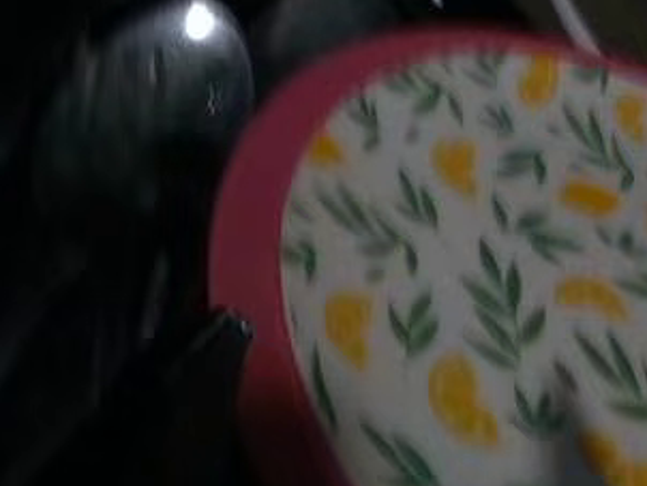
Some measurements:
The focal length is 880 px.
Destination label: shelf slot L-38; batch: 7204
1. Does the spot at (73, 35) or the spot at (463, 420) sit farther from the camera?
spot at (73, 35)
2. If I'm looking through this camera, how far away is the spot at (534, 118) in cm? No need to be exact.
24
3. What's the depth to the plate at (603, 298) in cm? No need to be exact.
20
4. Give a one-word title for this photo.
Leaves
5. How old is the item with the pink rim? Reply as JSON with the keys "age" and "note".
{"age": null, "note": "The photo can't show how old it is."}
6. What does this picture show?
A dim, blurry close-up shows a pink-rimmed item with a white surface printed with green leaves and yellow-orange shapes, next to dark, shiny things on the left.
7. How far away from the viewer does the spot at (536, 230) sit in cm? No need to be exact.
21
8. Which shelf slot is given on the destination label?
Slot L-38
